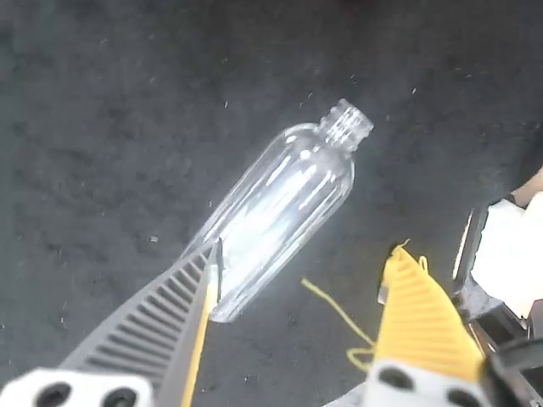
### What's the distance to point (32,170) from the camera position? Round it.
0.19 meters

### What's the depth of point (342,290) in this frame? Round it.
0.23 meters

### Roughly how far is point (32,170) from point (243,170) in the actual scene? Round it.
0.10 meters

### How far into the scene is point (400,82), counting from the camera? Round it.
0.18 meters

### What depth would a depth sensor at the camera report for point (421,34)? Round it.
0.17 meters

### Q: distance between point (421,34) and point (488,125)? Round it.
0.06 meters

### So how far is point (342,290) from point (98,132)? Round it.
0.16 meters

